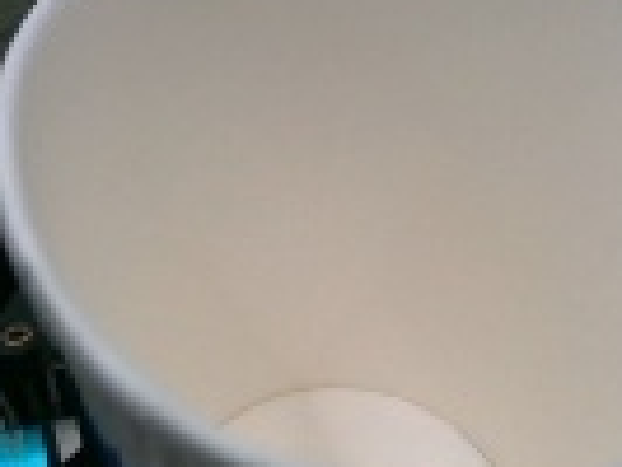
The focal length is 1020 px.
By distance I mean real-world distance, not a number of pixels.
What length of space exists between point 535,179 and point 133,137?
4.5 cm

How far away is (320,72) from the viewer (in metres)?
0.114

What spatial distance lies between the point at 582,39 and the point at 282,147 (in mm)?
35

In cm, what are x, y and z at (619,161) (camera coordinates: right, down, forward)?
(3.2, -0.7, 10.6)

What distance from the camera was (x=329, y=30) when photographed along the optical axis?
111 millimetres

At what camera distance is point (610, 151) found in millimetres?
106

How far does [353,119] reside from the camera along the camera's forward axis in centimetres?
11.8

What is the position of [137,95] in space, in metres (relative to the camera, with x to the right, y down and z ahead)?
(-0.017, -0.014, 0.103)

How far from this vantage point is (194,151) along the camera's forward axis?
0.358 ft

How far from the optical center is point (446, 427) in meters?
0.131

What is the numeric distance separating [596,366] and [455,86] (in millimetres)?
34

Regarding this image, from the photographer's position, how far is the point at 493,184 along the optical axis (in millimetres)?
118

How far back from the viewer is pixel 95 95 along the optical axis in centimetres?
9.8

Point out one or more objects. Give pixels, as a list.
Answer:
- cup (409,296)
